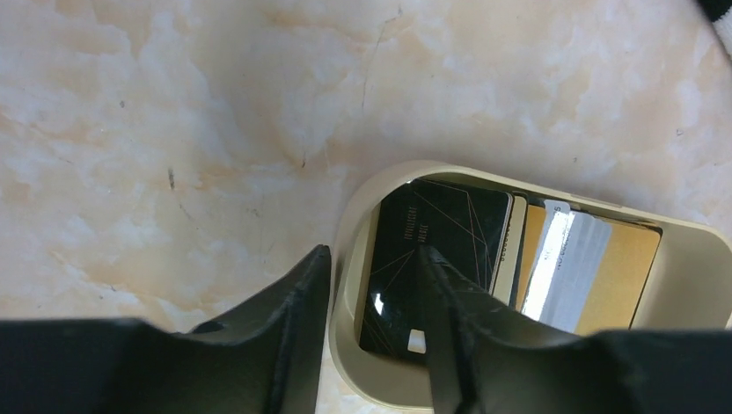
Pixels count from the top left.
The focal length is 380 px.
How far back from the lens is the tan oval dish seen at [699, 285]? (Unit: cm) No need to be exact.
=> 19 centimetres
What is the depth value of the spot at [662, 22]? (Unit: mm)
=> 182 millimetres
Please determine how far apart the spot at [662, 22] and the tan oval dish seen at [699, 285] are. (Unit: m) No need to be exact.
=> 0.13 metres
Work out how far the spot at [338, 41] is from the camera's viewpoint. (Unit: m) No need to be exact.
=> 0.16 metres
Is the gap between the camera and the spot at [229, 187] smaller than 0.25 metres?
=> yes
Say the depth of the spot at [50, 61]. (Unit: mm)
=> 146 millimetres
